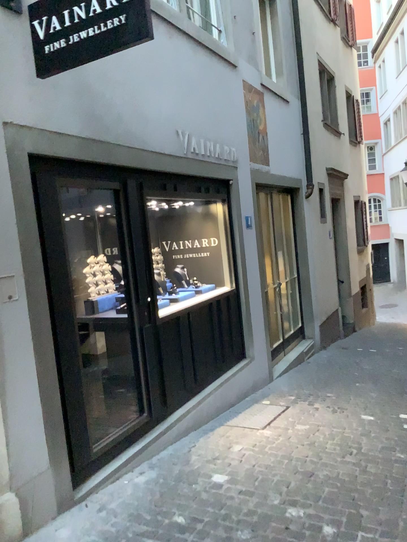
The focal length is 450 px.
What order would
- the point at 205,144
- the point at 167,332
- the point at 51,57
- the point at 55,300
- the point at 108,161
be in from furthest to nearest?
the point at 205,144
the point at 167,332
the point at 108,161
the point at 55,300
the point at 51,57

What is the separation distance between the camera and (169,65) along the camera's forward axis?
13.3ft

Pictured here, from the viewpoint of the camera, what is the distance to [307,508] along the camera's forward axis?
264 centimetres

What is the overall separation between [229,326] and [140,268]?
1649mm

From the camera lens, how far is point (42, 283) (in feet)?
8.75

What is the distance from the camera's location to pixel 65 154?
114 inches

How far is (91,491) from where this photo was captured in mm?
2879

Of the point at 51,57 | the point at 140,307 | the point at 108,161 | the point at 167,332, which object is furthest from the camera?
the point at 167,332

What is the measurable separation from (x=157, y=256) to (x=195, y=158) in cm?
117

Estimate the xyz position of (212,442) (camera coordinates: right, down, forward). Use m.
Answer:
(0.08, 1.44, 3.68)

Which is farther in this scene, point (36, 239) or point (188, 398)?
point (188, 398)

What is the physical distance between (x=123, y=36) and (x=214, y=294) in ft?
9.15

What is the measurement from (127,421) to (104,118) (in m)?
2.23

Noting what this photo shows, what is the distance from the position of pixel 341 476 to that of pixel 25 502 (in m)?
1.98

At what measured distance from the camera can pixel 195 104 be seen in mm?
4445

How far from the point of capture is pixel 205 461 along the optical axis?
3.31 metres

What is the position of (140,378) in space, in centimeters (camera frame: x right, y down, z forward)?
(-49, 89, 355)

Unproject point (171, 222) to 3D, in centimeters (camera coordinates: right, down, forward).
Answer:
(-28, -39, 408)

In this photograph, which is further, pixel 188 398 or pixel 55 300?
pixel 188 398

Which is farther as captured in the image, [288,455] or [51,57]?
[288,455]

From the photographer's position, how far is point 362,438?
3738 millimetres

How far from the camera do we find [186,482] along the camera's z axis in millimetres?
2996

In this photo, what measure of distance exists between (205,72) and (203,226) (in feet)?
5.25
